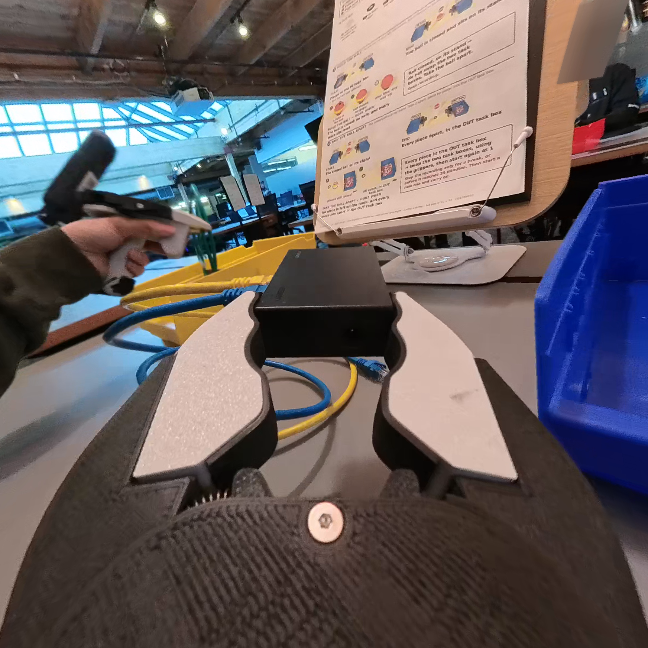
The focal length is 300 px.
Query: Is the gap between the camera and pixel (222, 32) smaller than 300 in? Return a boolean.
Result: true
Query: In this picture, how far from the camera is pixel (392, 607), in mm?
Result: 43
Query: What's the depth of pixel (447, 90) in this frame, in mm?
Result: 352
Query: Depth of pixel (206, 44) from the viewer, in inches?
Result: 177.9
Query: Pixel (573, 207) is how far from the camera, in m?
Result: 1.336
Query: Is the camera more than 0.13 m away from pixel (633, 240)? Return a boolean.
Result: true
